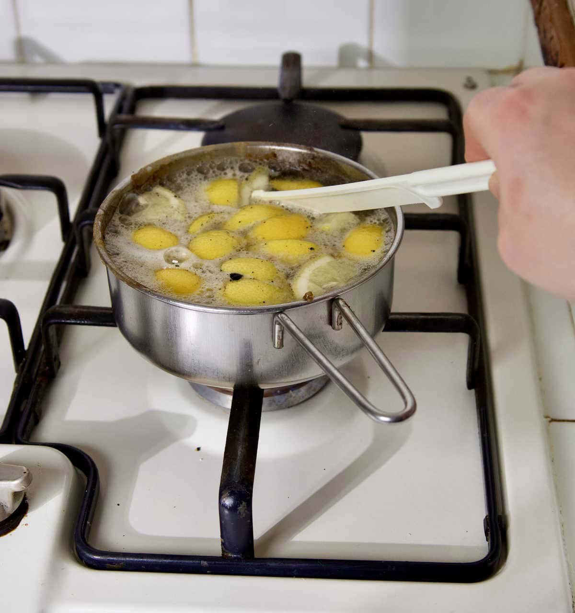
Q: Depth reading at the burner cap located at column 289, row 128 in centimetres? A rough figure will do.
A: 79
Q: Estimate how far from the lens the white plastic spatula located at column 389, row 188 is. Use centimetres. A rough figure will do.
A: 60
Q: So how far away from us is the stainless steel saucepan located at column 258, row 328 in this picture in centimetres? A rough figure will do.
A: 56
